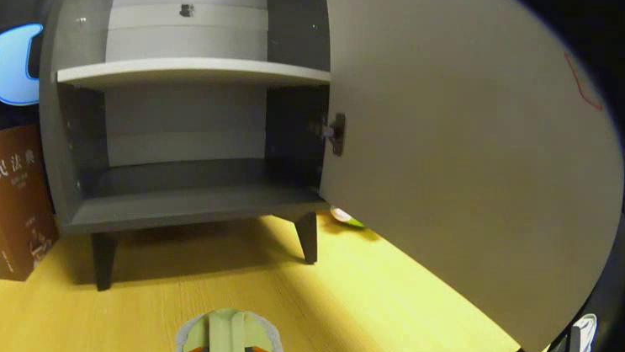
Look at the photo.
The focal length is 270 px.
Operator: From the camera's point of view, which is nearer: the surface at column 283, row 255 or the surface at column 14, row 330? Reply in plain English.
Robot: The surface at column 14, row 330.
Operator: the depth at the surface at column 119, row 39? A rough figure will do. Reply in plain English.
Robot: Around 40 cm.
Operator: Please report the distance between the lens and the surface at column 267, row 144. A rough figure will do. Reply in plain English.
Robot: 60 cm, roughly.
